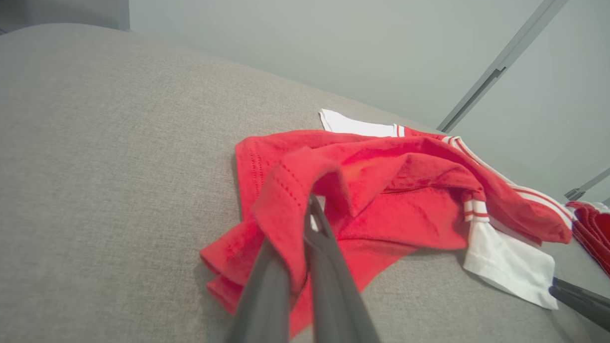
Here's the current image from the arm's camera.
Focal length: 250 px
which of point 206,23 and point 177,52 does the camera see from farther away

Point 206,23

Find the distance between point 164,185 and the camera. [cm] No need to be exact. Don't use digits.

Seventeen centimetres

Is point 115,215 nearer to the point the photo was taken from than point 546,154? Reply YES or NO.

YES

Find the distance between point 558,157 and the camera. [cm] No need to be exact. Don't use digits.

Ninety-one centimetres

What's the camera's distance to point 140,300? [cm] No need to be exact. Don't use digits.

Twelve centimetres

